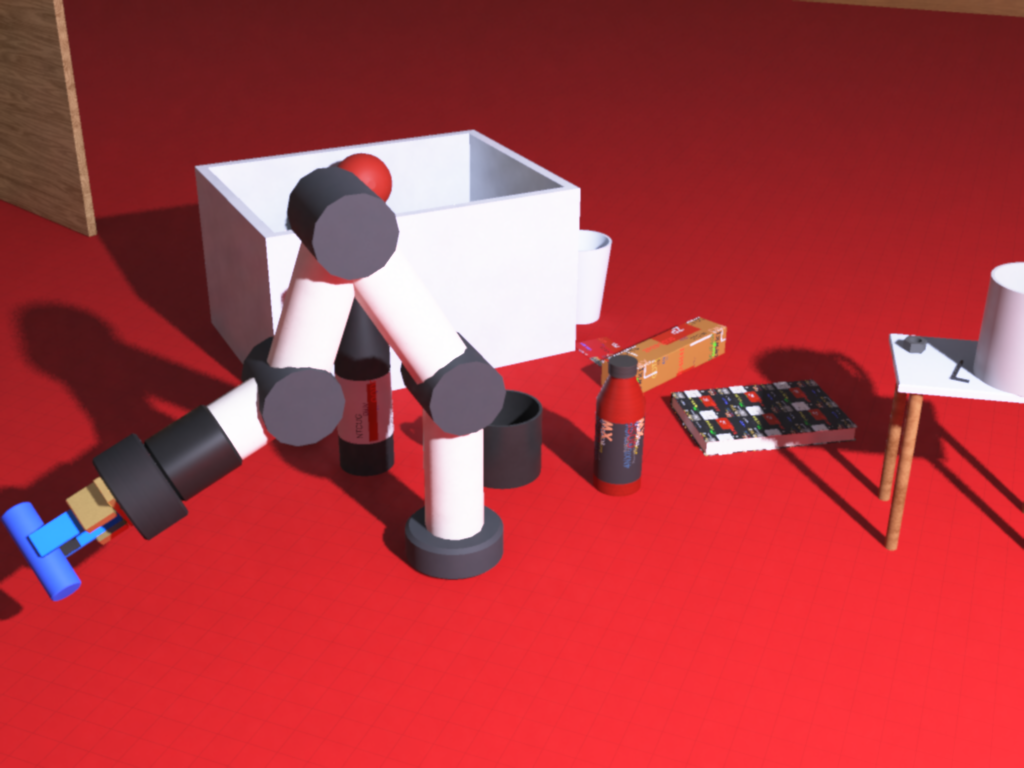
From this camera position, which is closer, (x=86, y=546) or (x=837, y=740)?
(x=837, y=740)

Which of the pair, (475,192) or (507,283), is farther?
(475,192)

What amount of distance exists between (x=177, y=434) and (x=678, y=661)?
18.48 inches

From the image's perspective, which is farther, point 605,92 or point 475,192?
point 605,92

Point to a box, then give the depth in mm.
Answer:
(674, 352), 1562 mm

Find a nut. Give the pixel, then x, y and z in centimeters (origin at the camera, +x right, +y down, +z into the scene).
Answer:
(914, 344), at (38.8, -3.8, 121.3)

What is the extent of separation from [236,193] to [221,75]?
1504 mm

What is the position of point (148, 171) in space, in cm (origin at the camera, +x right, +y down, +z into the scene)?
(-67.5, -39.4, 233.8)

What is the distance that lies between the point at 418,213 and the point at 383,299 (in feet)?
1.412

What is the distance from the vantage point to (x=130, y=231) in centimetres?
204.6

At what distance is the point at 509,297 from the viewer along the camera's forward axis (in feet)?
5.149

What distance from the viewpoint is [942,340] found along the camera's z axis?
1.245 metres

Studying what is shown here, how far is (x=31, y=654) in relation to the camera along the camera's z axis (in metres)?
1.089

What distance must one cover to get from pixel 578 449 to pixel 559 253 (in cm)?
28.7

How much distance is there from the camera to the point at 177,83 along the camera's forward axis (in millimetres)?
2955

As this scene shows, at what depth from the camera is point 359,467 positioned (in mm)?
1356

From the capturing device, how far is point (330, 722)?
1016 mm

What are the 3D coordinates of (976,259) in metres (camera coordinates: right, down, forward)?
(0.723, -0.194, 1.960)

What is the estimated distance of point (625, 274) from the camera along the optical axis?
6.210 ft
